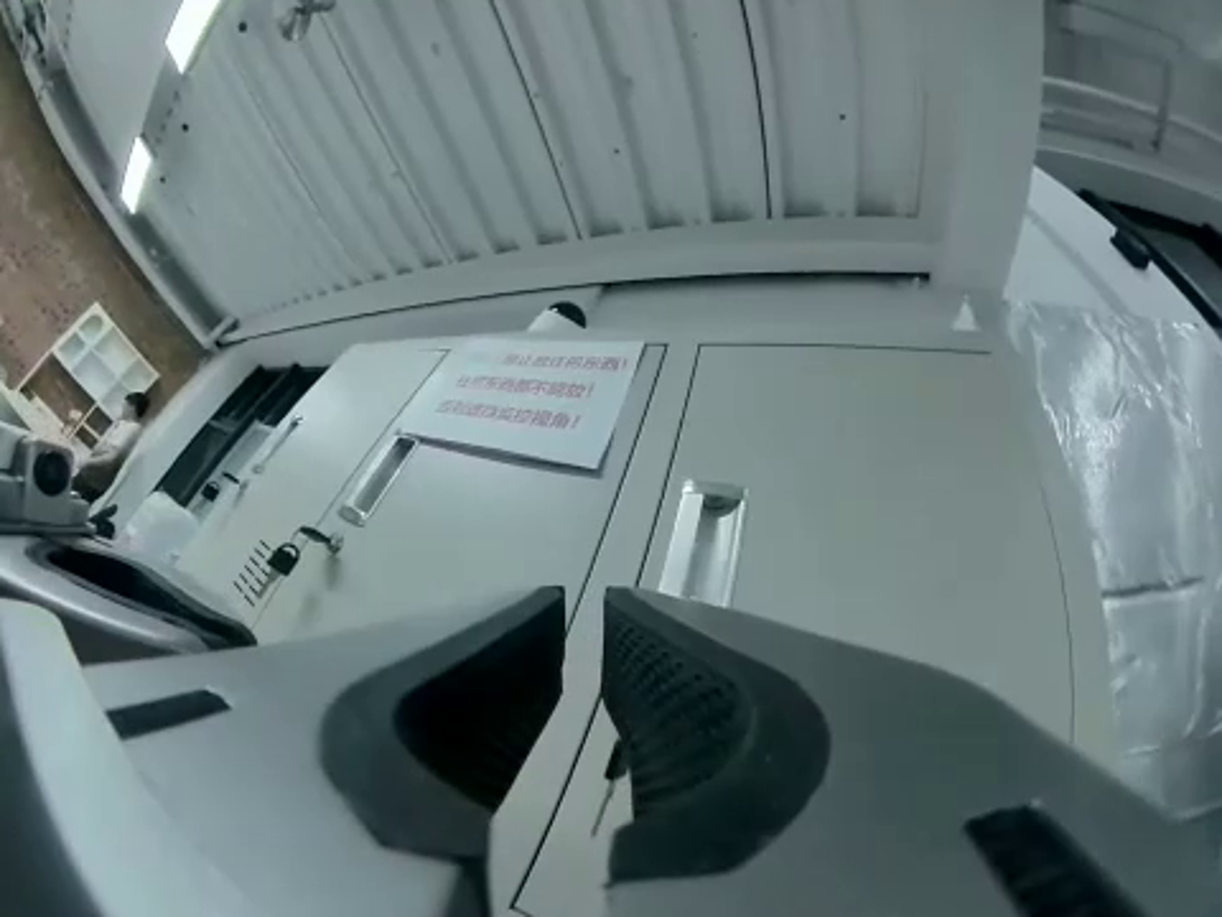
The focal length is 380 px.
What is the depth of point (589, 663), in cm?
19.3
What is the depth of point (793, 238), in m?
1.058
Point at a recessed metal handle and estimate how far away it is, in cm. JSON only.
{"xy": [701, 561], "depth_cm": 21.6}
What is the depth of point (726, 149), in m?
1.056
